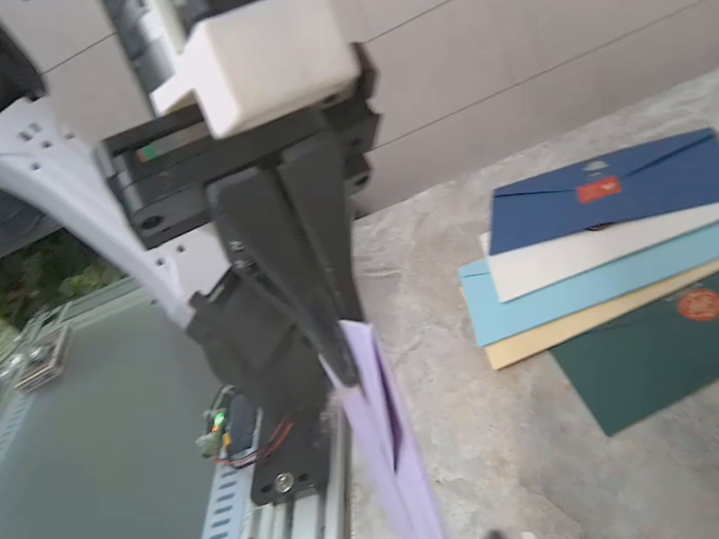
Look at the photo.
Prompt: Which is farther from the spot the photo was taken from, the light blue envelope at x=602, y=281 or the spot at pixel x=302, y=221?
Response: the light blue envelope at x=602, y=281

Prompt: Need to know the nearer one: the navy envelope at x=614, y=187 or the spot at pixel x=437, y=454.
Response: the spot at pixel x=437, y=454

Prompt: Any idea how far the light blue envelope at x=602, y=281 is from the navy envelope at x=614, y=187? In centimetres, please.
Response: roughly 11.1 cm

